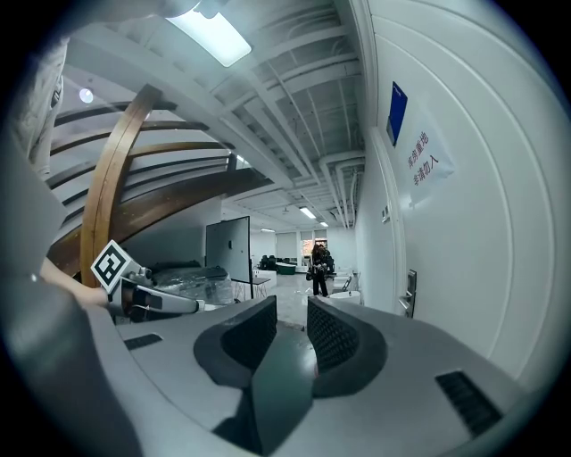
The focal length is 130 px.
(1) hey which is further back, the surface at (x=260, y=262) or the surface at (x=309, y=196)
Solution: surface at (x=260, y=262)
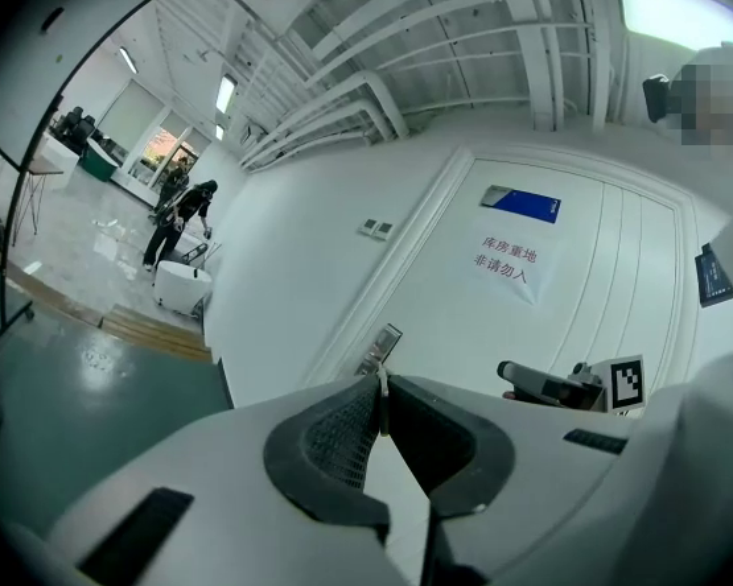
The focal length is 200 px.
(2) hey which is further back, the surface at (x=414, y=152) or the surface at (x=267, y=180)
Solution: surface at (x=267, y=180)
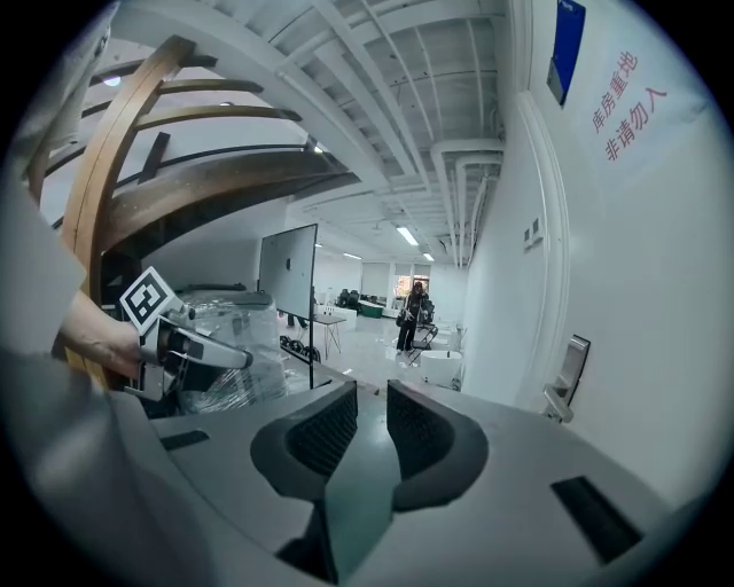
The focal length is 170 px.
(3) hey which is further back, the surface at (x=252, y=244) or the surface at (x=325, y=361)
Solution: surface at (x=325, y=361)
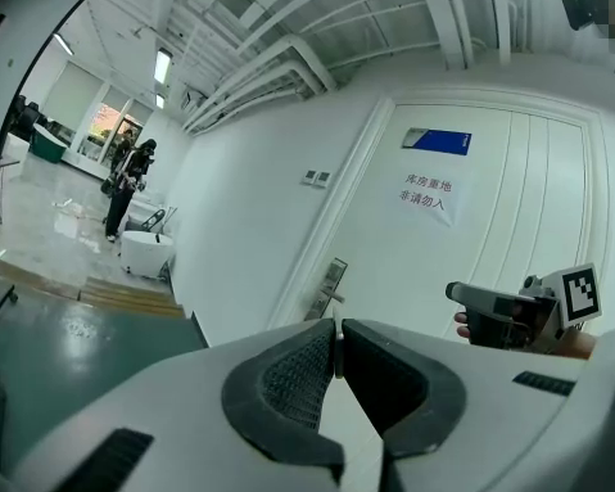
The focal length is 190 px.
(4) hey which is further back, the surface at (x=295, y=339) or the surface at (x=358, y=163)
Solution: surface at (x=358, y=163)
